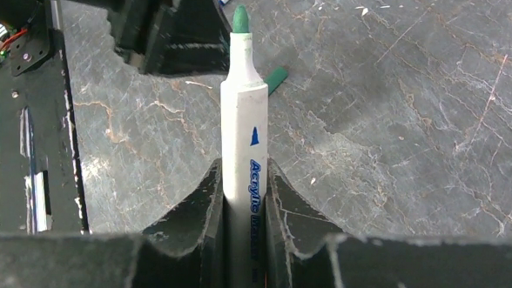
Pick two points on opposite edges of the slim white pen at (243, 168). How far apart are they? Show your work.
True size ≈ 1.2 cm
Edges: (222, 168), (266, 168)
Apparent size = 266 - 222 = 44 px
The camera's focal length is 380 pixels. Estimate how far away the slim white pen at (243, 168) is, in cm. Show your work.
Depth = focal length * true size / apparent size = 380 * 1.2 / 44 = 10.4 cm
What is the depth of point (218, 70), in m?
0.276
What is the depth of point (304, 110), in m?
0.324
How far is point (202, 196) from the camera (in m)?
0.103
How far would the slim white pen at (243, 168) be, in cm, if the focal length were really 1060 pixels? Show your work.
Depth = focal length * true size / apparent size = 1060 * 1.2 / 44 = 28.9 cm
